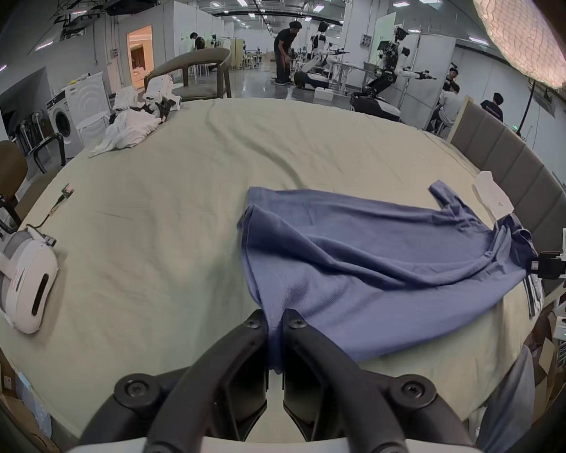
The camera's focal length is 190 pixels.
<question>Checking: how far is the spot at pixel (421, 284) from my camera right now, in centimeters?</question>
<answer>Along the camera's viewing axis, the spot at pixel (421, 284) is 21.1 cm out.</answer>
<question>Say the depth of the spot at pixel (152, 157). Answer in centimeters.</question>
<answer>The distance between the lens and the spot at pixel (152, 157) is 38.8 cm.</answer>
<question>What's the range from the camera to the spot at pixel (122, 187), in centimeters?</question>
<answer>The spot at pixel (122, 187) is at a depth of 31.0 cm.</answer>
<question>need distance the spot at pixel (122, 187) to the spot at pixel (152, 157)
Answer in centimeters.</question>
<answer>The spot at pixel (152, 157) lies at a distance from the spot at pixel (122, 187) of about 12.0 cm.</answer>
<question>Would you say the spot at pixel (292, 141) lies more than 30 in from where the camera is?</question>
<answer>No</answer>
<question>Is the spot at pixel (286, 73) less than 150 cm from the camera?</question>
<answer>No</answer>
